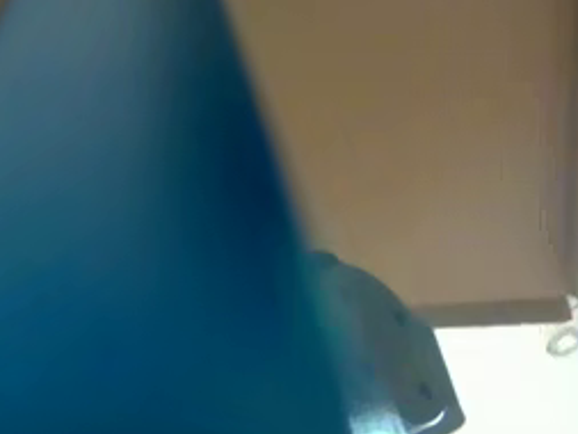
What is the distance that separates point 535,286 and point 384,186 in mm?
236

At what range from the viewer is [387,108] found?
34.93 inches

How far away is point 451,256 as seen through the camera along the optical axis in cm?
97.1

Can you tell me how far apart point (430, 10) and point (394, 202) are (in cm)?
22.1

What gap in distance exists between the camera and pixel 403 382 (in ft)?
0.766

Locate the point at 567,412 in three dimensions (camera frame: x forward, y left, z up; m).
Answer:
(2.936, -0.973, -0.706)

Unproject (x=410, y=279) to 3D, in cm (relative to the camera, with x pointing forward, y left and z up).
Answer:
(96.8, -14.2, -7.8)

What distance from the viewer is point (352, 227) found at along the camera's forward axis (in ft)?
3.080

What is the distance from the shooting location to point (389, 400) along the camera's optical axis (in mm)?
226

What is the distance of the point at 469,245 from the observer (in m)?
0.967

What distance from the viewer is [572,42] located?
0.892 meters

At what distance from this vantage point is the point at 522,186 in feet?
3.106

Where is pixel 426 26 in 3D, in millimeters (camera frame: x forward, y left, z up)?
(861, -142, 207)

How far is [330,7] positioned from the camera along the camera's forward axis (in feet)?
2.759
